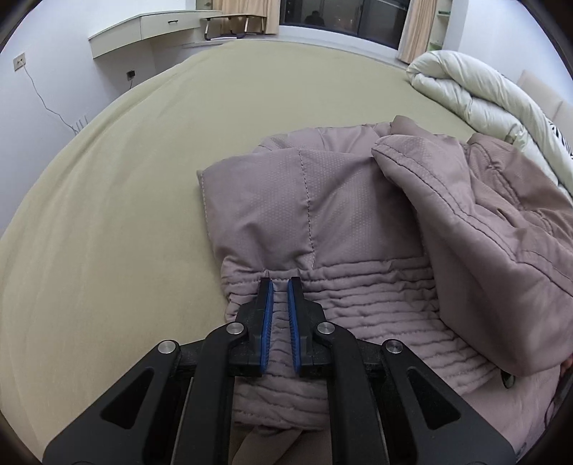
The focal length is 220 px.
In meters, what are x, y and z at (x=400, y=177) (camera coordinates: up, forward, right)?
(0.030, 0.110, 0.069)

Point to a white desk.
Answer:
[143, 28]

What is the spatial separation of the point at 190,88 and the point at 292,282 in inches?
15.56

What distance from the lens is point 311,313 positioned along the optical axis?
0.090m

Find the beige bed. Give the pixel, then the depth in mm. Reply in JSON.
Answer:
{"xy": [125, 214], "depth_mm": 152}

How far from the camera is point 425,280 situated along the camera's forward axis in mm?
119

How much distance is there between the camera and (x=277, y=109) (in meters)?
0.267

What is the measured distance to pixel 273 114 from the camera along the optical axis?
255 millimetres

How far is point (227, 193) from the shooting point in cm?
13.6

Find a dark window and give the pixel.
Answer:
(340, 18)

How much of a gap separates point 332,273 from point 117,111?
0.435 metres

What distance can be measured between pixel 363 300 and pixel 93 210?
0.226m

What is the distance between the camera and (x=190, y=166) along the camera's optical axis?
18.6 cm

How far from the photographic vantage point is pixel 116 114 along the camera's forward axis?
273 mm

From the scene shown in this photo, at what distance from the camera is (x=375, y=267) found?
4.81 inches

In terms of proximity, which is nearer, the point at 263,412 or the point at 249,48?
the point at 263,412

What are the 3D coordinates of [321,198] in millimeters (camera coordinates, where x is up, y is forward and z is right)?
(20, 132, 26)

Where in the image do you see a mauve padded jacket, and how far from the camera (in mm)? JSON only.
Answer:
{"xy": [322, 207], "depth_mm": 132}

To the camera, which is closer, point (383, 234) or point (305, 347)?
point (305, 347)

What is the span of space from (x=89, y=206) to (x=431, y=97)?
0.970 m

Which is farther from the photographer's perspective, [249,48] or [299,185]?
[249,48]

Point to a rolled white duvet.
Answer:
(476, 93)
